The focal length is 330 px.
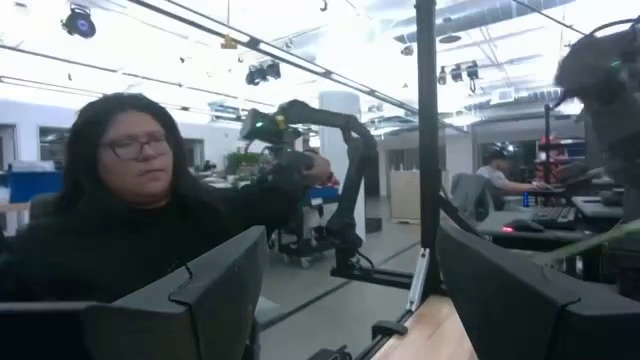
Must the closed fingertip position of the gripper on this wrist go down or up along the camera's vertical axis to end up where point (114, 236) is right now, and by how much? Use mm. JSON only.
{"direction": "down", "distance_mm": 74}

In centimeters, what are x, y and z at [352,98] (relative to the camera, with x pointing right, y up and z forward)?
(44.8, 116.9, 459.1)

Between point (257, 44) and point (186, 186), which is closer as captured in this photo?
point (186, 186)

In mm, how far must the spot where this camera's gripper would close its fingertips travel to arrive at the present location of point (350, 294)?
3033

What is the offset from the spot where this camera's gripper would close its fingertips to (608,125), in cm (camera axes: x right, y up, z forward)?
(36.0, 9.0, 30.4)

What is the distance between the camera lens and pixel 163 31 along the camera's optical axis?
13.297 feet

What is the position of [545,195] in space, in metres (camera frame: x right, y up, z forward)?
(2.177, -0.138, 3.117)

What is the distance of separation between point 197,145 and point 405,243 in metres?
3.40

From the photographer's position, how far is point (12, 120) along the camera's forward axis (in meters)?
3.93

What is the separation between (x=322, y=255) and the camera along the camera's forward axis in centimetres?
431.2

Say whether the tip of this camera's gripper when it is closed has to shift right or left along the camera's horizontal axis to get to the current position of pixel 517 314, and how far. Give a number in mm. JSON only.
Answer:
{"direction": "right", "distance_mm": 32}

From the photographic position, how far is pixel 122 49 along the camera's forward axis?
4.11 metres

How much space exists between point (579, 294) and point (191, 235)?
0.64m

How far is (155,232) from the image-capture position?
58.1 centimetres

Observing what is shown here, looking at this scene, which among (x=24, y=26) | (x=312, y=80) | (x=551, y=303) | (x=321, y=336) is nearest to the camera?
(x=551, y=303)

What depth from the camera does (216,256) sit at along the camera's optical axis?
0.262ft

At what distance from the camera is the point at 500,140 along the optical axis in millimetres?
4828

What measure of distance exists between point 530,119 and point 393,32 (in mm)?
2382

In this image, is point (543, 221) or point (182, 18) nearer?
point (543, 221)

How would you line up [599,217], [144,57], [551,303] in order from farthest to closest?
[144,57]
[599,217]
[551,303]

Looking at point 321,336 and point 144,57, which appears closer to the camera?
point 321,336

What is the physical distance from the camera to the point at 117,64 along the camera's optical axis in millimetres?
4304

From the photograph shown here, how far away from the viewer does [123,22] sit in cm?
376.4

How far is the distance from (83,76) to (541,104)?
21.124ft

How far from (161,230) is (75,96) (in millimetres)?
4968

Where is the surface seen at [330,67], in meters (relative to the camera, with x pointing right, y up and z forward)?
(0.144, 1.684, 4.802)

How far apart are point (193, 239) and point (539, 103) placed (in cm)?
555.4
